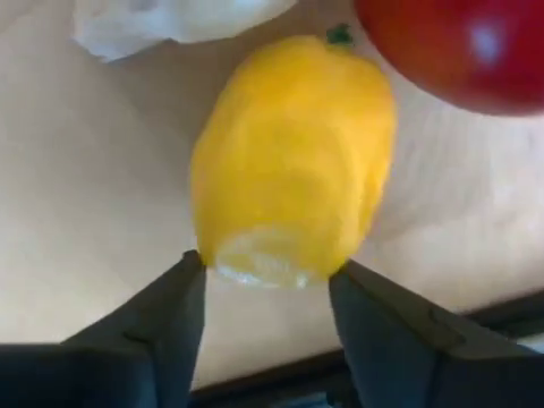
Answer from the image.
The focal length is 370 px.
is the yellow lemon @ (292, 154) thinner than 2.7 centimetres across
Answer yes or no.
No
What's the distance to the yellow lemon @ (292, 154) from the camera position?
7.8 centimetres
